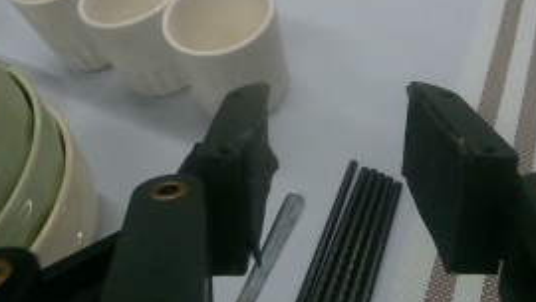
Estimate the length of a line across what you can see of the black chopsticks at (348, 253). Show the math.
Actual size ≈ 3.0 cm
Edges: (318, 242), (377, 265)
Size in the image = √((377 − 318)² + (265 − 242)²) = 63 px
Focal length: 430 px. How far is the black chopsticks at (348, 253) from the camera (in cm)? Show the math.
Depth = focal length × actual size / size in the image = 430 × 3.0 / 63 = 20.5 cm
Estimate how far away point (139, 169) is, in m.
0.259
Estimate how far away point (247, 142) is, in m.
0.079
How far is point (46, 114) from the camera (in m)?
0.185
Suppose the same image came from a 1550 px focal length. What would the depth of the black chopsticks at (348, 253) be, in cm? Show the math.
Depth = focal length × actual size / size in the image = 1550 × 3.0 / 63 = 73.8 cm
